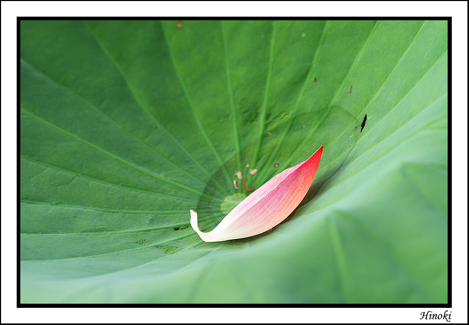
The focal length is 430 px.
Input: Camera-to-pink lotus petal at <264, 204> range? (in cm)
Output: Looking through the camera, the pink lotus petal at <264, 204> is about 26.2 centimetres away.
Input: Quick one: depth of pixel <244, 99>? (in cm)
Output: The range from the camera to pixel <244, 99> is 36.8 centimetres.
Input: Say the depth of pixel <332, 54>. (in cm)
Output: Pixel <332, 54> lies at roughly 35.2 centimetres from the camera.
